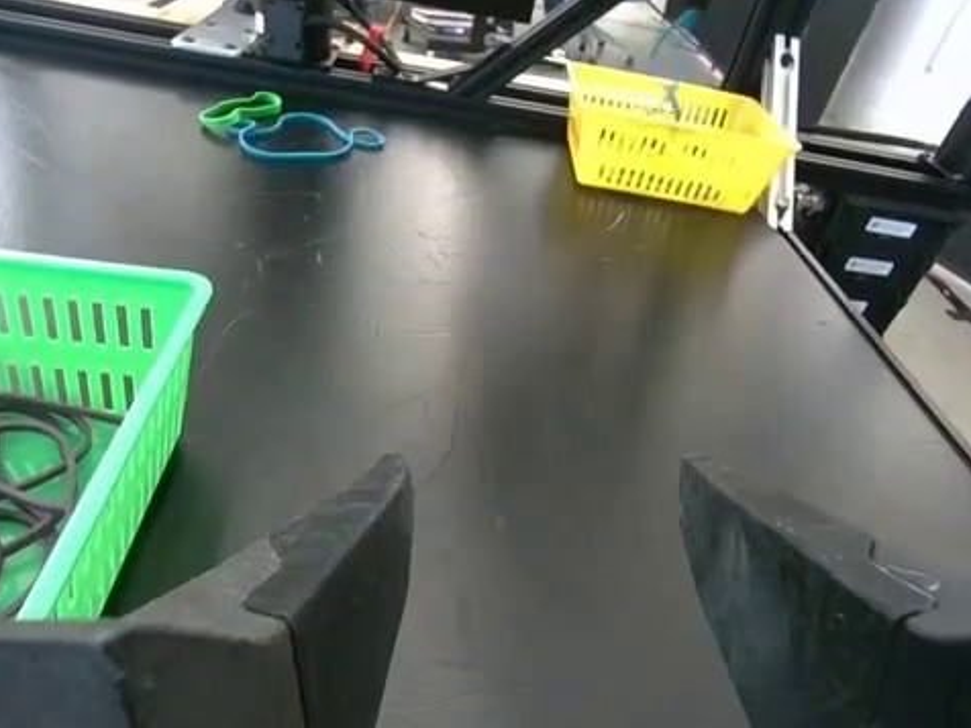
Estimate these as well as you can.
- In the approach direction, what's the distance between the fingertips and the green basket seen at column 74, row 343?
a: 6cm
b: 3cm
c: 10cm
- c
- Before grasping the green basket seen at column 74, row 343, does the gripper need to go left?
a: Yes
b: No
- a
